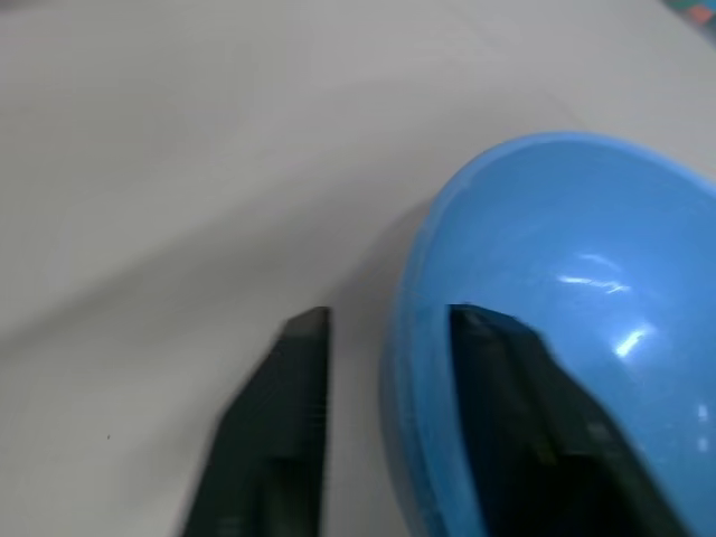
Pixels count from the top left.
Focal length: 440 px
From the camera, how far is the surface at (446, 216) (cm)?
Its depth is about 10.2 centimeters.
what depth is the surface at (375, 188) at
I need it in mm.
Its depth is about 174 millimeters.
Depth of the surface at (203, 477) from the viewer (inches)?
I'd estimate 2.4 inches.
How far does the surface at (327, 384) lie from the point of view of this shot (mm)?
Close to 81 millimeters.
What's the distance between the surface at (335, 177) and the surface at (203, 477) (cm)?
Looks like 12.7 centimeters.
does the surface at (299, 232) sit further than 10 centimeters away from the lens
Yes.
